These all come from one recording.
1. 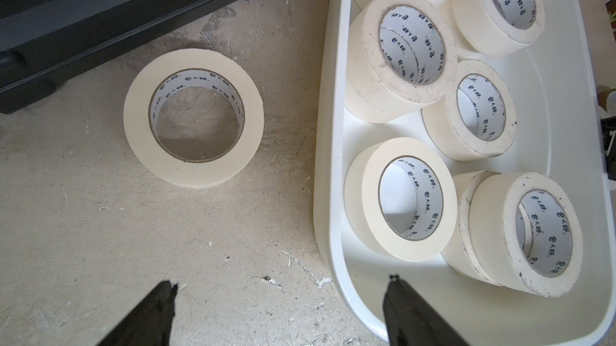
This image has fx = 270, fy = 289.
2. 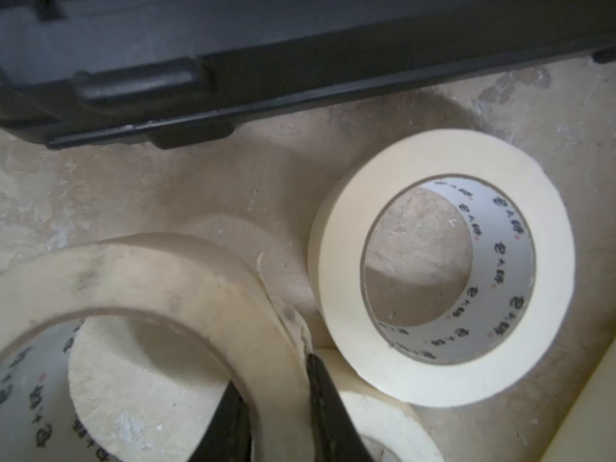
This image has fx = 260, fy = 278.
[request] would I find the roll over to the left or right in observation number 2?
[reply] Right.
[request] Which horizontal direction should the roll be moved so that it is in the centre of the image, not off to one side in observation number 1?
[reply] Right.
